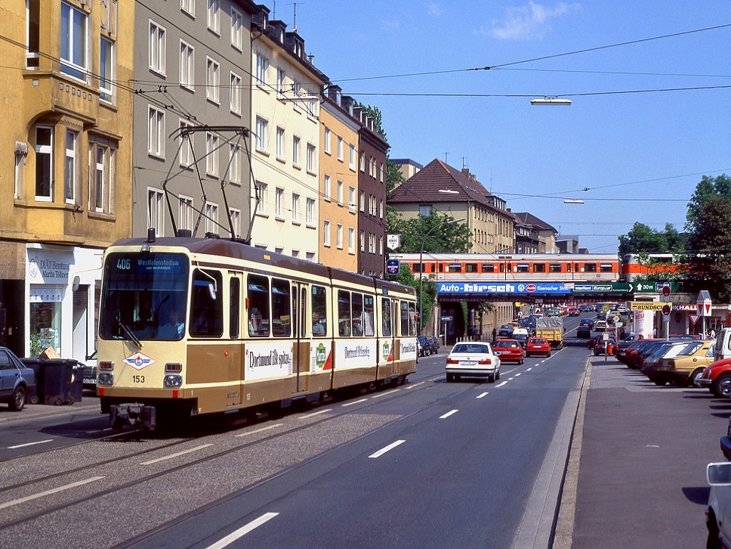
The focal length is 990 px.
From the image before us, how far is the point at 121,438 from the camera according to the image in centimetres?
1566

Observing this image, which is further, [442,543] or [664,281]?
[664,281]

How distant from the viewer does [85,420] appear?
765 inches

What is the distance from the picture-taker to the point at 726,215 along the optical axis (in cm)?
6105

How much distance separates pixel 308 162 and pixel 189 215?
55.4 feet

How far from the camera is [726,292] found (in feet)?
198

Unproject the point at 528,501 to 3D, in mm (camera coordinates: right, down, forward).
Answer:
(1727, 2408, 10522)

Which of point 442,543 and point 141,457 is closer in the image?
point 442,543

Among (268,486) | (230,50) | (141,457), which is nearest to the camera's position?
(268,486)

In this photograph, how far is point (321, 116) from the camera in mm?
56783

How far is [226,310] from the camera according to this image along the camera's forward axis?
16.5m

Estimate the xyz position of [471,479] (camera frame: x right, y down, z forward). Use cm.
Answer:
(129, 248, 1204)

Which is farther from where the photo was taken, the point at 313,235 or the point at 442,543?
the point at 313,235

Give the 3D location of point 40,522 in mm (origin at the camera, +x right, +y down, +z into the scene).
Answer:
(-2887, 2196, 8807)

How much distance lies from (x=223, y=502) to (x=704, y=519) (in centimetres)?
465

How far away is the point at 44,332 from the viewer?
28.7m

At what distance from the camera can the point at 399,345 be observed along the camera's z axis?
31499 millimetres

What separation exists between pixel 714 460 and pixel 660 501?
3519 mm

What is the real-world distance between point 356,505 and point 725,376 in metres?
18.4

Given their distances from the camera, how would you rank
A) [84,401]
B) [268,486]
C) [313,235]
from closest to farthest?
[268,486], [84,401], [313,235]

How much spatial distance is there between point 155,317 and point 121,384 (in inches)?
46.0

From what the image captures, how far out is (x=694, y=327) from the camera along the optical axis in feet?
231

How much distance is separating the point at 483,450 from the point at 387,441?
172 cm
